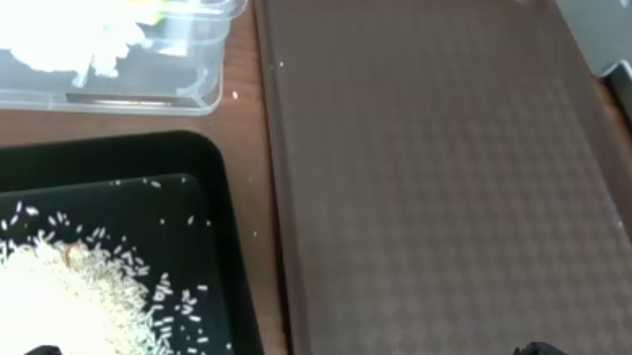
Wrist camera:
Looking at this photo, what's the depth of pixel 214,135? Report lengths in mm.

That's 384 mm.

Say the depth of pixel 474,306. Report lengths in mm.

Somewhere near 368 mm.

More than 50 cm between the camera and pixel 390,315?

No.

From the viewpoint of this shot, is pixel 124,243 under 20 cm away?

No.

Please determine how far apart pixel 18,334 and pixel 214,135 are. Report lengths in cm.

approx 17.9 cm

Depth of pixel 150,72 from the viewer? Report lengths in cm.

The depth is 35.4 cm.

